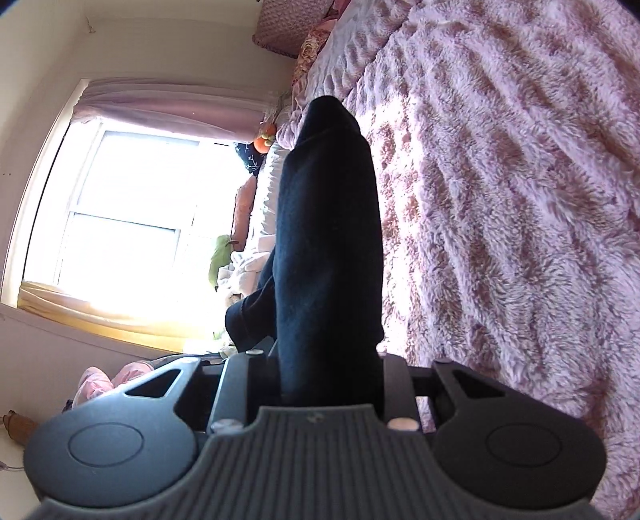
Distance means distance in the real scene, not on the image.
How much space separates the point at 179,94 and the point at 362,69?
55.70 inches

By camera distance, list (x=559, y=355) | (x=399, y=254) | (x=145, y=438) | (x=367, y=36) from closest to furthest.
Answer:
(x=145, y=438) < (x=559, y=355) < (x=399, y=254) < (x=367, y=36)

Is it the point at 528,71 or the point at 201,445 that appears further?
the point at 528,71

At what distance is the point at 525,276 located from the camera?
0.712 feet

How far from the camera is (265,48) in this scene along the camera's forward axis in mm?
1858

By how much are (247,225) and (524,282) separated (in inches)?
70.92

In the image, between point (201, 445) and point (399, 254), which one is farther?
point (399, 254)

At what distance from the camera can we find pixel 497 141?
0.258 metres

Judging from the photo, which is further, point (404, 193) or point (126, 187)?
point (126, 187)

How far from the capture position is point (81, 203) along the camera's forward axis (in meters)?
1.963

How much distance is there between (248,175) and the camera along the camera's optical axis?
2.093 metres

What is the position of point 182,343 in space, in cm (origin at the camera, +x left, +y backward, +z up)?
(73.5, -150.3, -41.1)

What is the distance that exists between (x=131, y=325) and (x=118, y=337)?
0.369 ft

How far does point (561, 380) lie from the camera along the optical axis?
16.1 cm

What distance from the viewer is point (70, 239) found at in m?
1.892

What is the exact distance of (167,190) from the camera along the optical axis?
223.1 centimetres

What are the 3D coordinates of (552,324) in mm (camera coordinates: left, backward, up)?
(-190, -182, -45)

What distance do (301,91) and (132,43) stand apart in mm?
1599

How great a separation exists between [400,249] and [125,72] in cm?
229.7

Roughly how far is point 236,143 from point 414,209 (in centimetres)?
176.7

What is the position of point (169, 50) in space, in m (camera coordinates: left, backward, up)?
(1.103, -1.599, 1.644)

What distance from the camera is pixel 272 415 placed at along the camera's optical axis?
0.194 feet

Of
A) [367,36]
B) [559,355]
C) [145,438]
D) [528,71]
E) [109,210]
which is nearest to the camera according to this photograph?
[145,438]
